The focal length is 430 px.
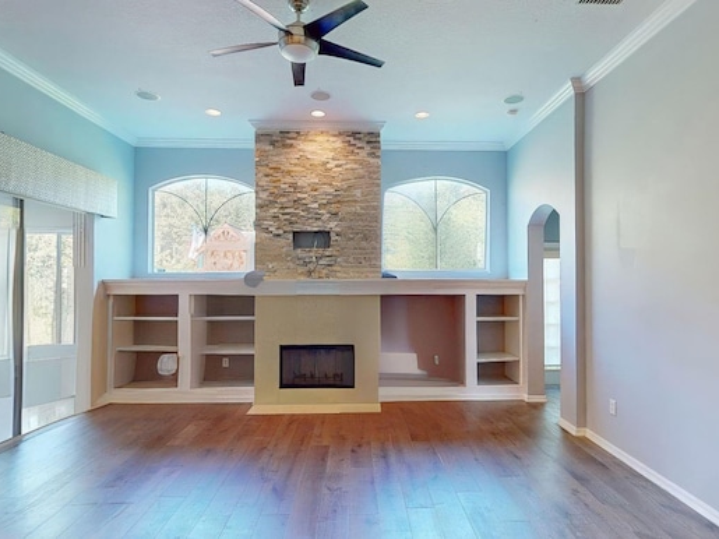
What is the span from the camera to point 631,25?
3143 mm

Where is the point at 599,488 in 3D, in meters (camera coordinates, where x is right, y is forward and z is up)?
(1.59, 2.93, -1.45)

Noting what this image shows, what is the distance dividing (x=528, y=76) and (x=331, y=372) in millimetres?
3623

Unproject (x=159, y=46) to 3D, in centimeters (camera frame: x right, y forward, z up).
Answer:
(-157, 329, 175)

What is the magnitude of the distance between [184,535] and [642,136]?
398 centimetres

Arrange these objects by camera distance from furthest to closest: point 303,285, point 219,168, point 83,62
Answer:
point 219,168
point 303,285
point 83,62

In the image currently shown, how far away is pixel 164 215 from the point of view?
5.76m

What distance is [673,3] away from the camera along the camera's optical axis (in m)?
2.86

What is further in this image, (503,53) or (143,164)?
(143,164)

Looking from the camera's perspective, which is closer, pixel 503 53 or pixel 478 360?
pixel 503 53

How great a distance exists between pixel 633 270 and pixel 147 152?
567 centimetres

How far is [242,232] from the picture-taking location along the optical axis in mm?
5795

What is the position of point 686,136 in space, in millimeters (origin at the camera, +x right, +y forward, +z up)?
(2062, 2817, 844)

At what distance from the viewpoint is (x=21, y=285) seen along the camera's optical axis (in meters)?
3.74

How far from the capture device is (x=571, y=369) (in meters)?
4.06

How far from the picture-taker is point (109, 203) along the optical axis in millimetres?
4790

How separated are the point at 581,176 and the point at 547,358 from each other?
2.85 metres

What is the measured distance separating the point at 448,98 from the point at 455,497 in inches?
142

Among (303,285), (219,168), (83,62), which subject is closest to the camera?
(83,62)

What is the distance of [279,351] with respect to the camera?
190 inches

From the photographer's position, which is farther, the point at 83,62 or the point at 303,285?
the point at 303,285

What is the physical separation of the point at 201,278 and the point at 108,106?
88.4 inches

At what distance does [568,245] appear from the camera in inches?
162
